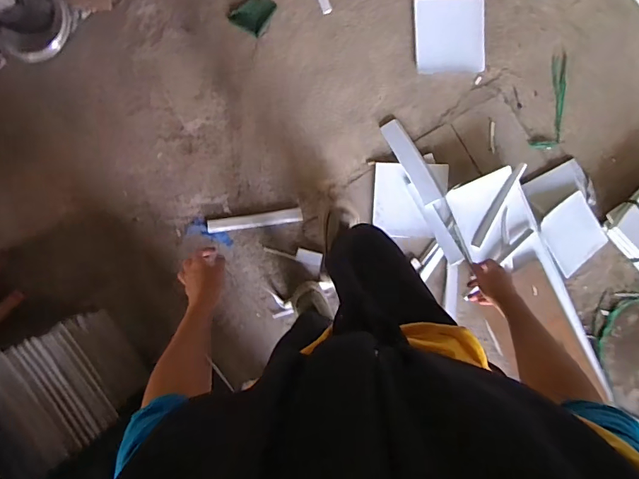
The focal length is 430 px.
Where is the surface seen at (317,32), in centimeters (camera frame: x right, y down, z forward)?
(-0.7, -63.6, 132.7)

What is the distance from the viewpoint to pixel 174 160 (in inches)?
51.69

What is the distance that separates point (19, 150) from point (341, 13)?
41.06 inches

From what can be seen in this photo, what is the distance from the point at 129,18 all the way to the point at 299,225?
78.6cm

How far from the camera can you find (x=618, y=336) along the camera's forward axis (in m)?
1.355

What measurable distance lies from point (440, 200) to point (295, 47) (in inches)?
25.34

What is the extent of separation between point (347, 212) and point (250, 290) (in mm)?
383

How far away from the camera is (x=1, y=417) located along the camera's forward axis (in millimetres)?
896

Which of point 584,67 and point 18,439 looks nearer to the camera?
point 18,439

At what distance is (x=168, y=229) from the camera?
51.83 inches

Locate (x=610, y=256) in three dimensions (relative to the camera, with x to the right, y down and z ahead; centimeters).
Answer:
(93.1, 5.3, 134.4)

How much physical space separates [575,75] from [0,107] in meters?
1.728

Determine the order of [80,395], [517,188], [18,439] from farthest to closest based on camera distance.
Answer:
[517,188] > [80,395] > [18,439]

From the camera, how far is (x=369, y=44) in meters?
1.336

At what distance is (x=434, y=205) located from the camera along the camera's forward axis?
4.288ft

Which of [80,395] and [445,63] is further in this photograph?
[445,63]

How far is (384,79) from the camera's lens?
1338 millimetres

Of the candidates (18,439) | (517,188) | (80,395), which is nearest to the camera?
(18,439)

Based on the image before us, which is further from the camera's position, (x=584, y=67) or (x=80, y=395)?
(x=584, y=67)

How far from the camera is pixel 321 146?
4.429ft

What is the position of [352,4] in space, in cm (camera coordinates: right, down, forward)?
(10.3, -73.2, 133.9)

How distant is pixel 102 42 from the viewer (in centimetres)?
128.8

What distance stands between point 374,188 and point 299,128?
30.0 cm
